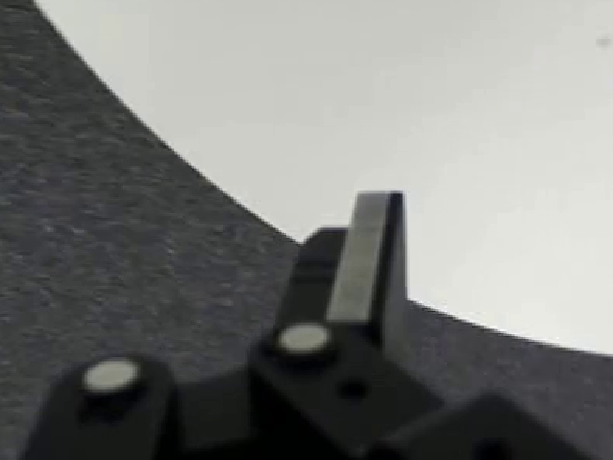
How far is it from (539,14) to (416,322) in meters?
1.532

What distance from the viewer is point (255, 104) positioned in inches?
21.76

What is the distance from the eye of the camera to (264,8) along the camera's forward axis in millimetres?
505

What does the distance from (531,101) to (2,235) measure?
130.5 centimetres

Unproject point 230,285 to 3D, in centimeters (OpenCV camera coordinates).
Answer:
(-12.2, 9.0, 188.2)

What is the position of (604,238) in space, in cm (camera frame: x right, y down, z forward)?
(18.8, 0.6, 65.7)

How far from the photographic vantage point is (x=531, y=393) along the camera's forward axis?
2253 millimetres

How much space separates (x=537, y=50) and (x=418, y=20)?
0.224 feet

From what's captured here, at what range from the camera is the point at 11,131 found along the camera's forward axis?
1.568 metres

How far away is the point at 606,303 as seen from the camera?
0.708 meters

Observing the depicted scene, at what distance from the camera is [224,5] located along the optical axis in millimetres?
503

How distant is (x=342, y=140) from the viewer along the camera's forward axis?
0.577 meters

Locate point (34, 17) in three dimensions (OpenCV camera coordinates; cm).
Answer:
(-34.4, -27.6, 142.0)

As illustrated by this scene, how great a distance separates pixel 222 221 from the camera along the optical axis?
1753mm

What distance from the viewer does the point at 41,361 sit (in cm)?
199.4
